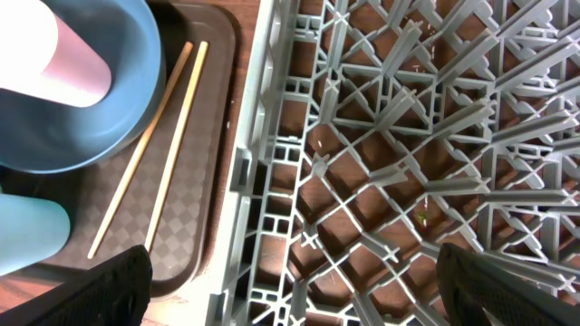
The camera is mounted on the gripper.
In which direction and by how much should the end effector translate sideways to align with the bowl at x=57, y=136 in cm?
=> 24.3 cm to the left
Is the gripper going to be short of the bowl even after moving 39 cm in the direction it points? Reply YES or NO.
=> NO
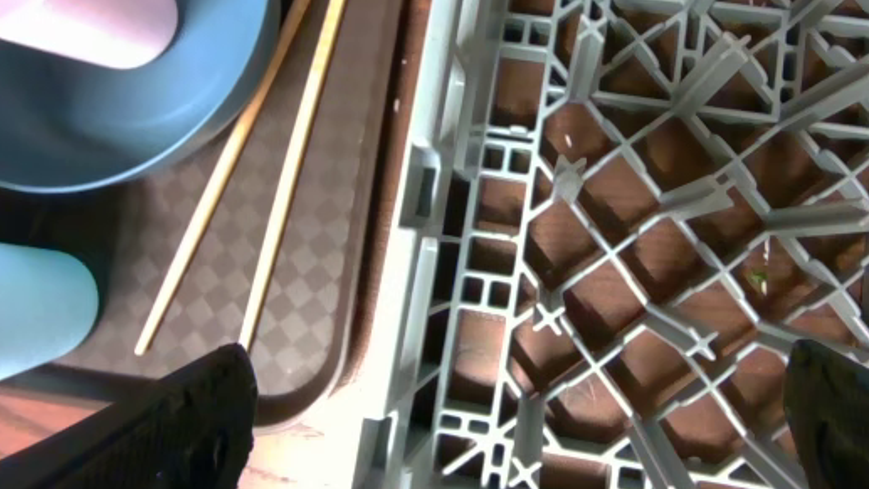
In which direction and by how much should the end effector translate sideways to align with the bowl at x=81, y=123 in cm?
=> 24.1 cm to the left
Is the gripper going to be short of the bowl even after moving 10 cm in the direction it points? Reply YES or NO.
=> YES
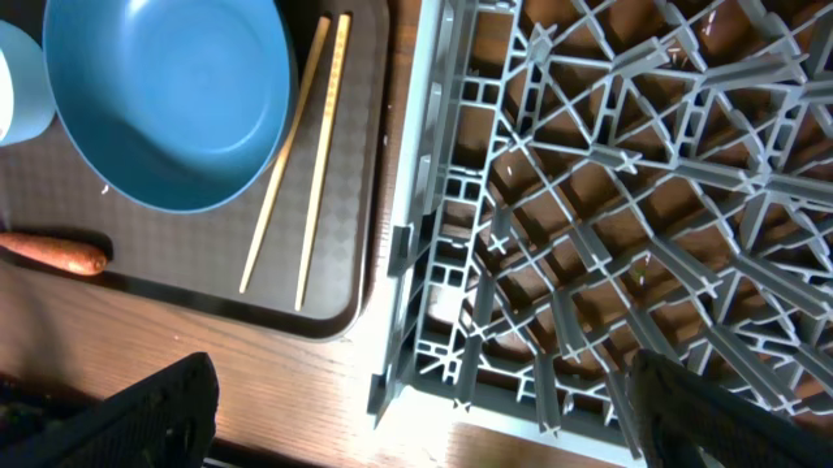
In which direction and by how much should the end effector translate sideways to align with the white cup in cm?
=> 31.7 cm to the left
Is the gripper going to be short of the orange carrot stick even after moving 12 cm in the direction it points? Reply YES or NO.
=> YES
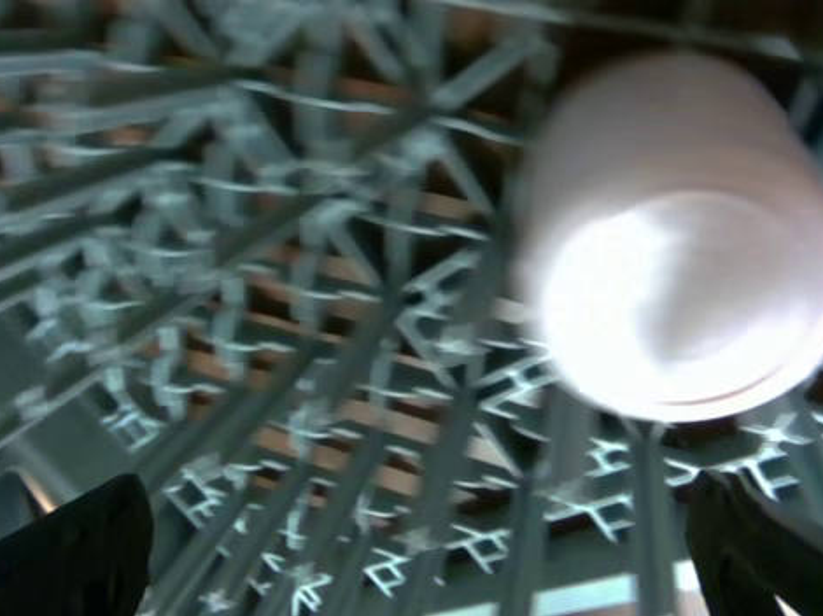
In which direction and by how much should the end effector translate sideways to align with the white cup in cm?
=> 5.3 cm to the right
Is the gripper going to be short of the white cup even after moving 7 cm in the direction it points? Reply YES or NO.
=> NO
